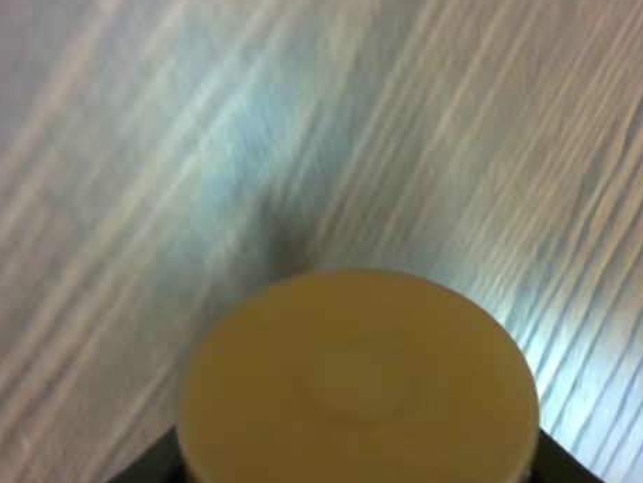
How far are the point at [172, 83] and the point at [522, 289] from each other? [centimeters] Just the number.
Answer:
13.7
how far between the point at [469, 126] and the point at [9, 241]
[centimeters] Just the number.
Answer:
15.3
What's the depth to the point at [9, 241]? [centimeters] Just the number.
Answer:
14.9
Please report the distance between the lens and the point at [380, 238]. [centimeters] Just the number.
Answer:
15.4
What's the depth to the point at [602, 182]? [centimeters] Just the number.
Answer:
15.6
